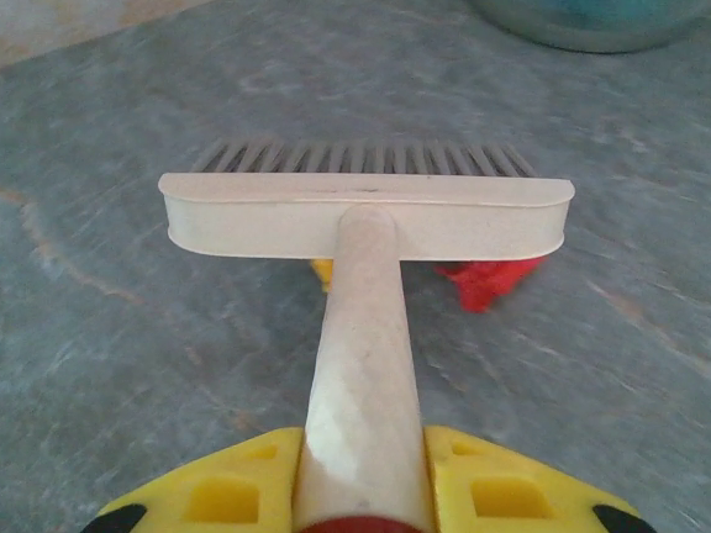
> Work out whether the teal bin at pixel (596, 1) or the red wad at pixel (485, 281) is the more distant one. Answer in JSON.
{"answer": "teal bin"}
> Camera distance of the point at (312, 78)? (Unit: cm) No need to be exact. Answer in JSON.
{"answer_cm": 35}
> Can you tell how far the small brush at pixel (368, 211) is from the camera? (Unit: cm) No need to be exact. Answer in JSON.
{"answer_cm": 16}
